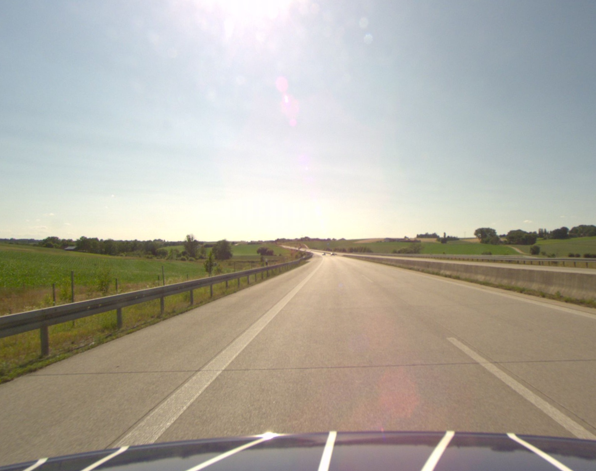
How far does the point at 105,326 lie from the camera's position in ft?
28.0

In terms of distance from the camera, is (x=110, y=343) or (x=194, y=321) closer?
(x=110, y=343)

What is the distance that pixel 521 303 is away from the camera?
31.2 feet

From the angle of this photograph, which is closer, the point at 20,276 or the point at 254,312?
the point at 254,312

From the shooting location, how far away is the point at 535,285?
1076cm

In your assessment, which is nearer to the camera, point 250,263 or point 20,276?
point 250,263

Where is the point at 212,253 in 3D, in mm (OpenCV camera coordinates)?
(-8456, 1918, 36342)

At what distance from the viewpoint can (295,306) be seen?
10.9 m

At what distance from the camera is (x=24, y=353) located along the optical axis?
689 centimetres

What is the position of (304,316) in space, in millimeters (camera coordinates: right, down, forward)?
(204, 2172, 9160)

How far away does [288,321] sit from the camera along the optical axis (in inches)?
341

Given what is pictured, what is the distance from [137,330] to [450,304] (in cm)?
855

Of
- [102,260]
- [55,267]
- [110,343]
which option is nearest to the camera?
[110,343]

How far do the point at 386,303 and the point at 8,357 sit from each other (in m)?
8.97

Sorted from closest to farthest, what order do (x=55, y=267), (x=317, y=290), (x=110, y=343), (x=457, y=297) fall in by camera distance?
(x=110, y=343)
(x=457, y=297)
(x=317, y=290)
(x=55, y=267)

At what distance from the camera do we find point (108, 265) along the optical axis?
20425 mm

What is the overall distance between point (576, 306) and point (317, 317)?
6886 millimetres

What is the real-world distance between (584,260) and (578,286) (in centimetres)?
2118

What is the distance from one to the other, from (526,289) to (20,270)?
69.1 m

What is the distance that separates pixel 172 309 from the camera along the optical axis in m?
12.2

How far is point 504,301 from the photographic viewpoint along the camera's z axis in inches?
397

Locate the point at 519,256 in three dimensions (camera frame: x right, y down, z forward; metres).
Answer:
(23.48, 2.15, 34.28)

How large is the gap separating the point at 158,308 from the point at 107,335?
3.92 m
